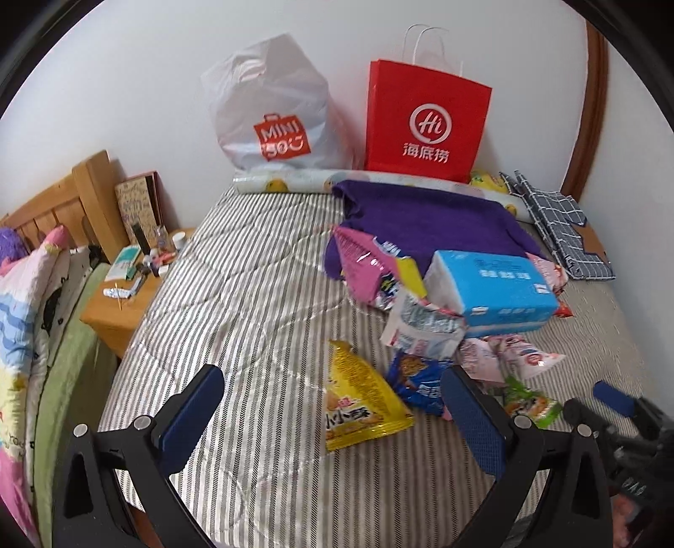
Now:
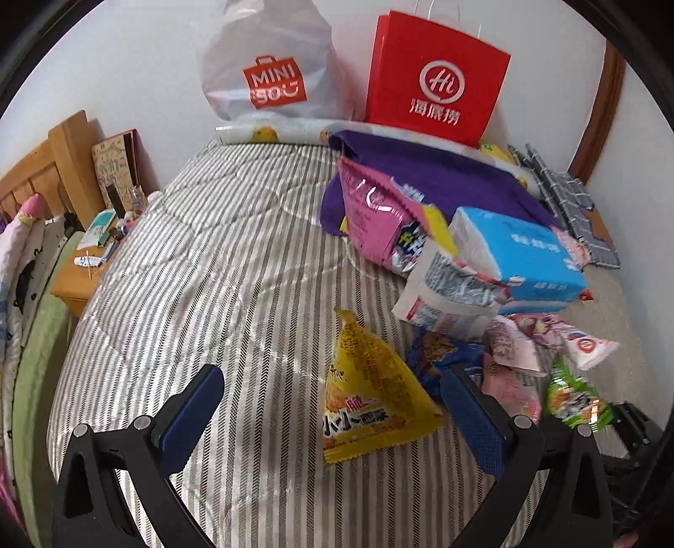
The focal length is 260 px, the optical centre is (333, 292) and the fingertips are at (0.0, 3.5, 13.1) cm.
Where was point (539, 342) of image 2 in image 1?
[502, 358]
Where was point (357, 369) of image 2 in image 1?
[344, 379]
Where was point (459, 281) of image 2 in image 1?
[428, 314]
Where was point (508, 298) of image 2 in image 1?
[466, 325]
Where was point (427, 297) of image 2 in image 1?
[403, 328]
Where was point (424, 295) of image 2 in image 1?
[401, 326]
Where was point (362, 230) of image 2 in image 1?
[353, 279]
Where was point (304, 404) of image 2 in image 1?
[312, 407]
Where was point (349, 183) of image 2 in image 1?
[342, 244]
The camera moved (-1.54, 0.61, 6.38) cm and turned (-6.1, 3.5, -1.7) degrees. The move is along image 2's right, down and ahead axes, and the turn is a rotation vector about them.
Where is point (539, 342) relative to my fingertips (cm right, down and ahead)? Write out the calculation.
Same point in image 1: (502, 358)
Lens distortion: too large to triangulate
Depth ≈ 15.3 cm
Right of the camera ≈ 16.2 cm
Down from the camera ≈ 3.9 cm
From the fingertips = (right, down, depth) − fingertips = (16.2, 3.9, 15.3) − (0.0, 3.5, 13.1) = (16.2, 0.4, 2.2) cm
Is that point where the fingertips would close? no
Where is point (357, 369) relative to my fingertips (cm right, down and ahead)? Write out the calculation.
Same point in image 1: (344, 379)
Lens distortion: small
Corrected for the turn = (344, 379) rotated by (6.1, -3.5, 1.7) degrees = (326, 349)
Parallax in x = 326 − 357 = -31 px
Pixels from centre = 326 − 333 = -7 px
Depth = (focal length × move right − pixels from centre × move ahead) / parallax = (260 × (-1.54) − (-7) × 6.38) / (-31) = (-400.4 − (-44.66)) / (-31) = -355.74 / (-31) = 11.5 cm
Right of the camera = (x − centre x) × depth / focal length = (357 − 333) × 11.5 / 260 = 1.1 cm
Down from the camera = (y − centre y) × depth / focal length = (369 − 292) × 11.5 / 260 = 3.4 cm
From the fingertips = (right, down, depth) − fingertips = (1.1, 3.4, 11.5) − (0.0, 3.5, 13.1) = (1.1, -0.1, -1.6) cm
Is that point where the fingertips would close? yes
